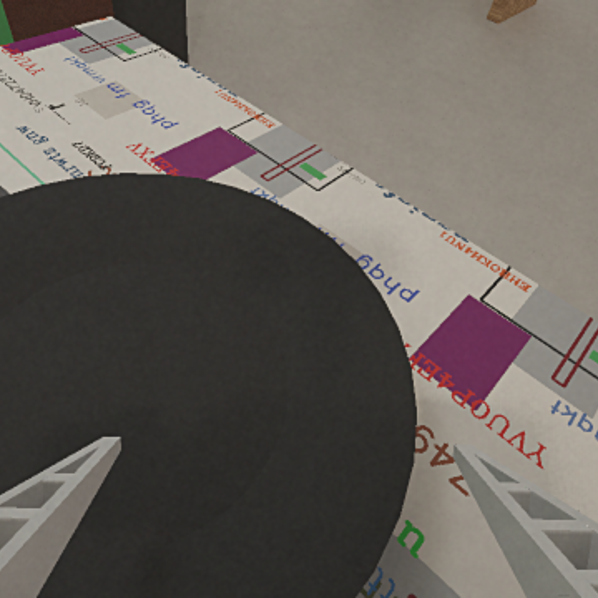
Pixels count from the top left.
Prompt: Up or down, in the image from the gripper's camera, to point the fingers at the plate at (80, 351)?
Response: up

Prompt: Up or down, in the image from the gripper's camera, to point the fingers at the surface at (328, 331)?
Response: up

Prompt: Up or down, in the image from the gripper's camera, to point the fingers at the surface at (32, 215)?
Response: up

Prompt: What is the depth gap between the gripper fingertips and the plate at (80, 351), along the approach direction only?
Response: 0.049 m

